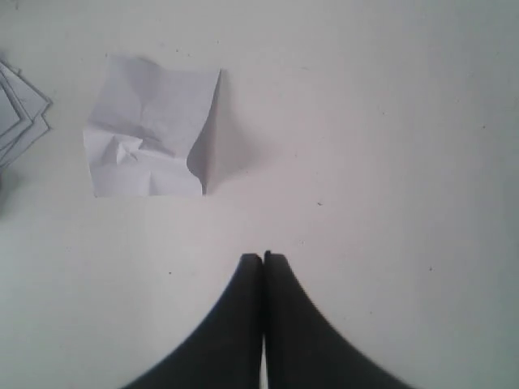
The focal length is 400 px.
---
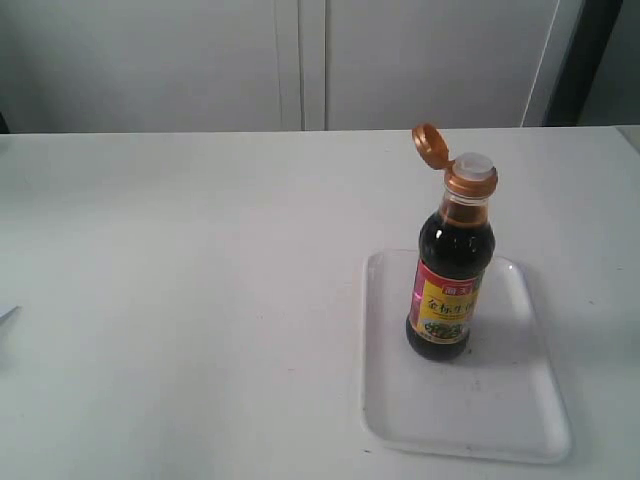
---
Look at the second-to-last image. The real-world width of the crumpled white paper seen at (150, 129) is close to 10.7 centimetres.
